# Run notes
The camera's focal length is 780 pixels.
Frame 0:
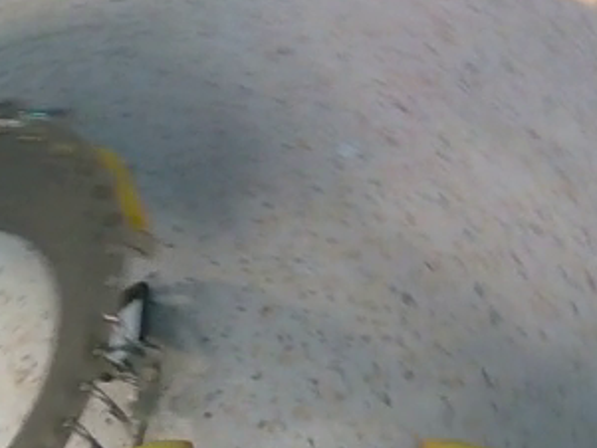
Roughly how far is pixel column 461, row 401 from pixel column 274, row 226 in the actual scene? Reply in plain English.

distance from pixel column 461, row 401 to pixel column 274, row 226 is roughly 9.7 centimetres

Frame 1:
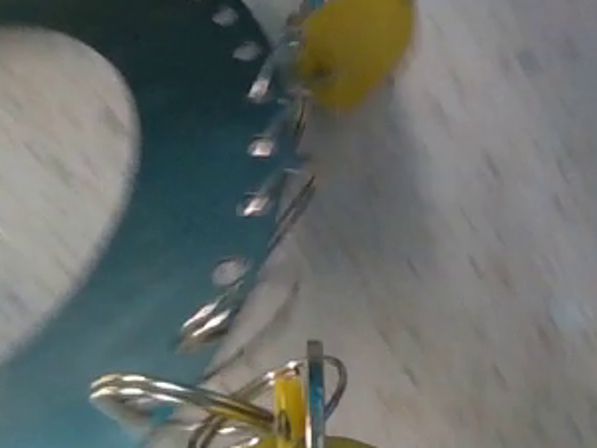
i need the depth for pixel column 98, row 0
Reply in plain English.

In this image, the depth of pixel column 98, row 0 is roughly 17.9 centimetres.

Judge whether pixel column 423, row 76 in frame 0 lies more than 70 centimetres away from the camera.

no

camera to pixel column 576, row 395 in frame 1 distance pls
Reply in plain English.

Measured from the camera, pixel column 576, row 395 in frame 1 is 18.2 centimetres away.

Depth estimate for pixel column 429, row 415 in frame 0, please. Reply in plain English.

In camera coordinates, pixel column 429, row 415 in frame 0 has a depth of 26.2 centimetres.

